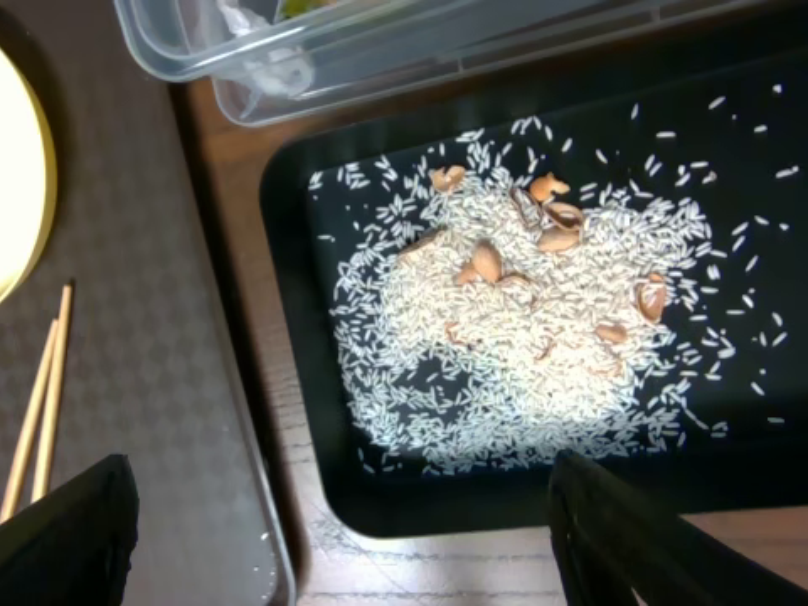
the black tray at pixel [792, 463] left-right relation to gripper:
Right
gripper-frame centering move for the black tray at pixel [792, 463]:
0.20 meters right, 0.09 meters down
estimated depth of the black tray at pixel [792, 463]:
0.23 meters
